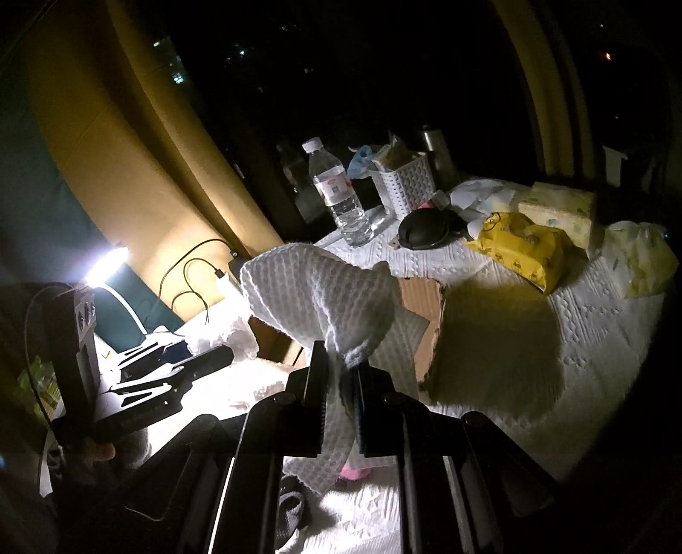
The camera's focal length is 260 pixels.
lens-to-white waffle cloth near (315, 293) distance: 13.1 centimetres
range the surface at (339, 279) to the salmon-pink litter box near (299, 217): not in the image
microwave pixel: not visible
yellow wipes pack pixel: (524, 249)
